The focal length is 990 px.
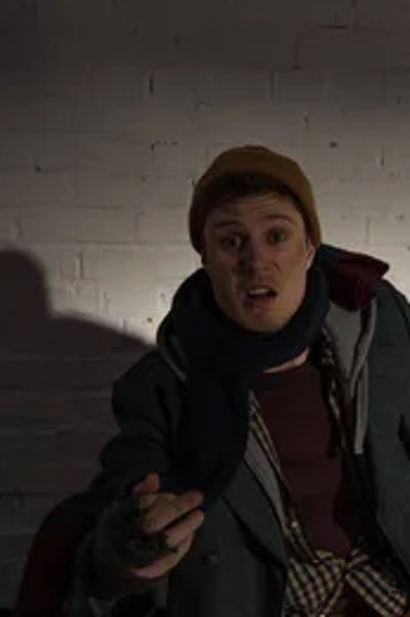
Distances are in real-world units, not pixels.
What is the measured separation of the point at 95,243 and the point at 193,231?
56cm

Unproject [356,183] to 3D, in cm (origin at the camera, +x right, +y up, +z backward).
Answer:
(33, 27, -220)

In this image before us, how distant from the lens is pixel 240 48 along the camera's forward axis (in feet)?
7.15

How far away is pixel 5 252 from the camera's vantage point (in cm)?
226

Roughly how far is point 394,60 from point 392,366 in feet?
2.57

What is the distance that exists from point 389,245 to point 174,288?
49 centimetres

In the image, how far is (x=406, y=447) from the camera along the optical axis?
1710 mm

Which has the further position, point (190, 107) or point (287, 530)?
point (190, 107)

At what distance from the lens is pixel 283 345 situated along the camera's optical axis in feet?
5.16

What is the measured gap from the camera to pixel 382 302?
1748 millimetres

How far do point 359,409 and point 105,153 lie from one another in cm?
90

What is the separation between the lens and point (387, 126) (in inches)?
86.0

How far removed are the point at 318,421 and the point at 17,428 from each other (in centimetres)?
90

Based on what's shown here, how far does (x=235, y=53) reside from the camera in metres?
2.18

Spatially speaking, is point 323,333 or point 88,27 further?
point 88,27

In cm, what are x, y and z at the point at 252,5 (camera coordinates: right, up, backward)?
(10, 62, -217)

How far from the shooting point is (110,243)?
2.24 m

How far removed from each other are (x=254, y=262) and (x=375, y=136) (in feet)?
2.43

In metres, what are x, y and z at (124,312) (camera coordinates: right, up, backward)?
(-0.18, -0.01, -2.25)

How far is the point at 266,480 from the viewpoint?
1.60 meters
